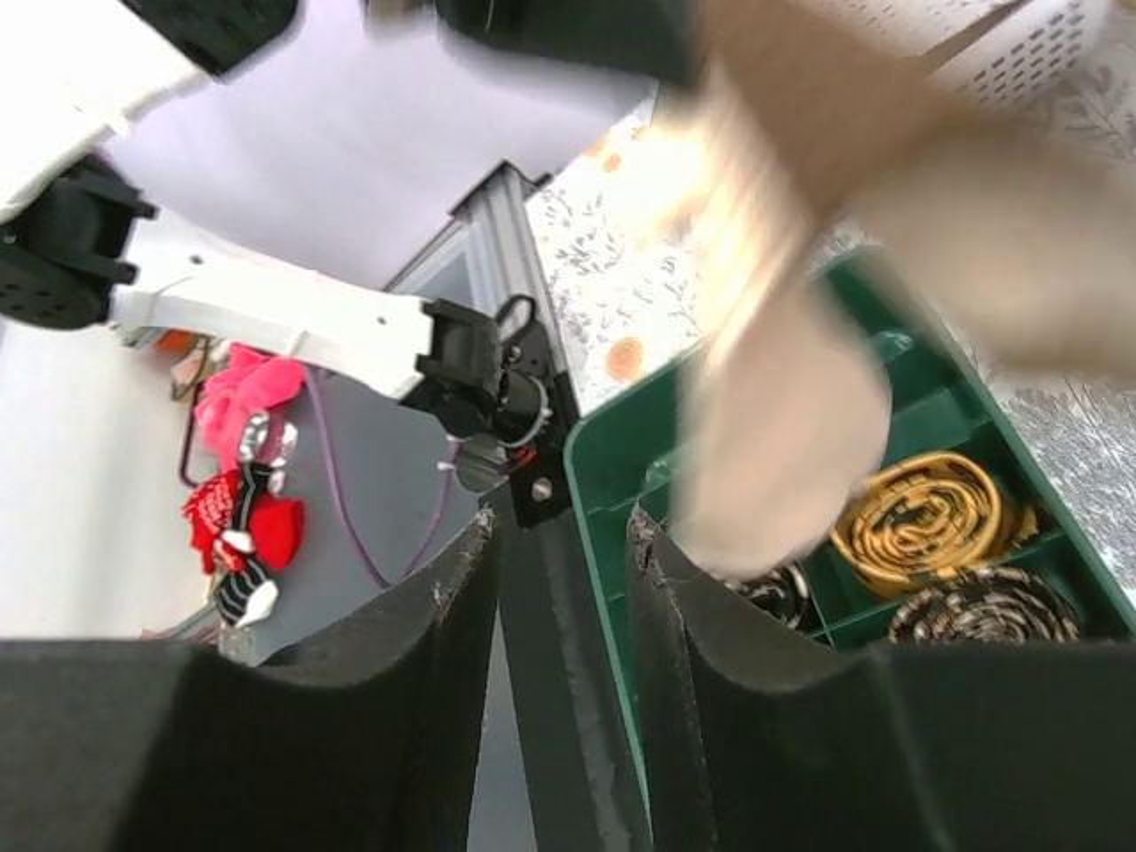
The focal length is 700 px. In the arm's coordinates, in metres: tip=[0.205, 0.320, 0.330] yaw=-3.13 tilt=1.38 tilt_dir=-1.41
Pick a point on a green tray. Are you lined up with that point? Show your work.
Green tray: pixel (622, 462)
Where the gripper would land if lowered vertically: (924, 674)
Offset right in the image ≈ -0.163 m
Offset up in the image ≈ 0.155 m
Image right, in the arm's axes = (cos(yaw), sin(yaw)) = (cos(-3.13), sin(-3.13)) = (-1.000, -0.012)
Image up, in the arm's axes = (-sin(yaw), cos(yaw)) = (0.012, -1.000)
Move = offset right * image right + offset up * image up = -0.163 * (-1.000, -0.012) + 0.155 * (0.012, -1.000) = (0.165, -0.153) m
Goal = tip + move = (0.205, 0.320) + (0.165, -0.153) = (0.370, 0.167) m
Distance to move = sqrt(0.165^2 + (-0.153)^2) = 0.225 m
Lined up (within 0.02 m)? 0.225 >= 0.02, so no
